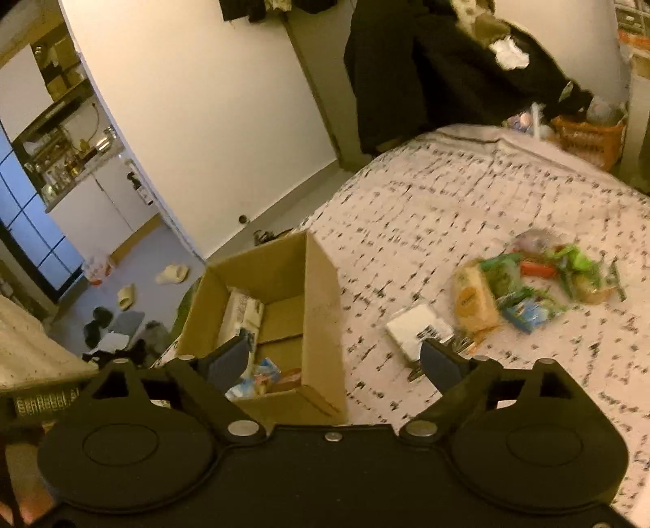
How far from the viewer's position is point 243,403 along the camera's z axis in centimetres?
22.0

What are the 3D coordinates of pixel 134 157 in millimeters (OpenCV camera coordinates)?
(-851, -471, 1030)

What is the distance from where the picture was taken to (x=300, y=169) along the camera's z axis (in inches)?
61.37

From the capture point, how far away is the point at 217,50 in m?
1.03

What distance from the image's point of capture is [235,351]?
4.46 inches

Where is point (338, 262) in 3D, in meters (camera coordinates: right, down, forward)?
(0.007, -0.007, 0.436)

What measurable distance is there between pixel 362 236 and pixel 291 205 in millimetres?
1181

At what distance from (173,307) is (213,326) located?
114.2 cm

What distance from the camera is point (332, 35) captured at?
1054mm

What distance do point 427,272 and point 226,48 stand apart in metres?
1.35

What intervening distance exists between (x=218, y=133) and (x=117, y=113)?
0.49m

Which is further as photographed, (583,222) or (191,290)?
(191,290)

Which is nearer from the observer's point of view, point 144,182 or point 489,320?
point 489,320

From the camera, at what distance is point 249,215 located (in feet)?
4.80

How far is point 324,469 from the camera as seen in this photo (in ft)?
0.15

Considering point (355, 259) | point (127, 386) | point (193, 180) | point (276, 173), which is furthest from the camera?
point (276, 173)

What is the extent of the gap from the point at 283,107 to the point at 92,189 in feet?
5.51

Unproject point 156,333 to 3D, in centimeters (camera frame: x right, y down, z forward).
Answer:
(-81.8, 30.3, 120.5)

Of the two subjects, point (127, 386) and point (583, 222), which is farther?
point (583, 222)

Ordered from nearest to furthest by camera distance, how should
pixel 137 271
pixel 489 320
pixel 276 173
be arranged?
pixel 489 320 < pixel 276 173 < pixel 137 271

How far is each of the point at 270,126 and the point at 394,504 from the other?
5.055ft

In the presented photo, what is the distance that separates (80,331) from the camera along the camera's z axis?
1.53 meters

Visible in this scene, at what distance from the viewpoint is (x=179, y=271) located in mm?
1445
